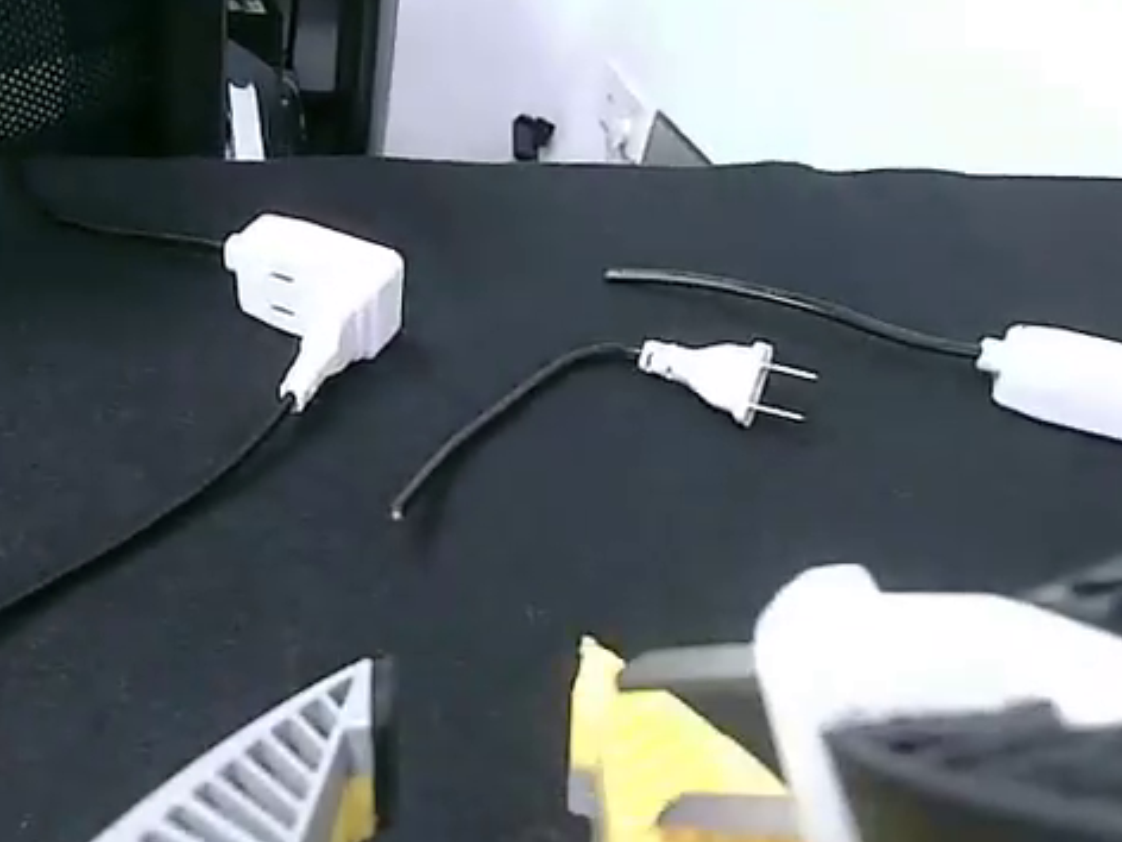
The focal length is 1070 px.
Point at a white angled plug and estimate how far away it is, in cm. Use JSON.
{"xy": [317, 281], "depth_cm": 30.7}
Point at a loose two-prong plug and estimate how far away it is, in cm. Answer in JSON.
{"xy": [721, 374], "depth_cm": 32.0}
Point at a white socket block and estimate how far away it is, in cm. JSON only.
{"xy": [1082, 379], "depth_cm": 33.3}
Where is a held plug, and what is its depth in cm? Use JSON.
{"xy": [899, 652], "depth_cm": 7.2}
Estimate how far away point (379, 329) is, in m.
0.316
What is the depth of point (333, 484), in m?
0.278
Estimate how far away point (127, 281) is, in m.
0.332
